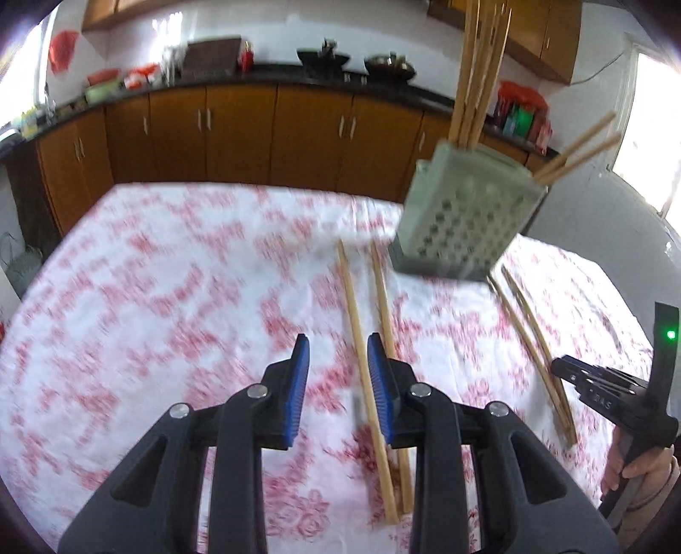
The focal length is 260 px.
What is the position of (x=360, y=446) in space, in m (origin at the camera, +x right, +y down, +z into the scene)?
(0.013, 0.104, 0.138)

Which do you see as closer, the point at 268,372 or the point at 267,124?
the point at 268,372

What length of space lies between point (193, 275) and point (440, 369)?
22.5 centimetres

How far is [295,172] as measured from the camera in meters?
1.304

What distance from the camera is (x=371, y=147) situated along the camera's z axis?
122.6 centimetres

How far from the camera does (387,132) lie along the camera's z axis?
117.1 cm

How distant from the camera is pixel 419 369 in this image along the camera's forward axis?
186mm

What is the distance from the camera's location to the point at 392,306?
23.0 centimetres

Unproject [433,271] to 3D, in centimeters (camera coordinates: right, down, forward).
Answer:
(10.0, -0.7, 26.5)

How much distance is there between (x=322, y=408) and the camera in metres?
0.154

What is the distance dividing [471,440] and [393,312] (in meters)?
0.163

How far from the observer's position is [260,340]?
0.180m

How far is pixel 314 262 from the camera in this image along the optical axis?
252 mm

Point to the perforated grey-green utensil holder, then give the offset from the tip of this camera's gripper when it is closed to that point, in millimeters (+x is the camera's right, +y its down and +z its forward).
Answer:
(464, 217), offset (116, -90, 87)

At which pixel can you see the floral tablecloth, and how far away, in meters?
[170,298], 0.186 meters

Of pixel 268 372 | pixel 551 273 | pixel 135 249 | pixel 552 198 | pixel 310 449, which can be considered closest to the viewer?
pixel 268 372

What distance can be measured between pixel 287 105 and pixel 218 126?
0.373 meters

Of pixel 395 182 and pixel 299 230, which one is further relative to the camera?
pixel 395 182

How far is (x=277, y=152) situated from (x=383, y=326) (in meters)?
1.270
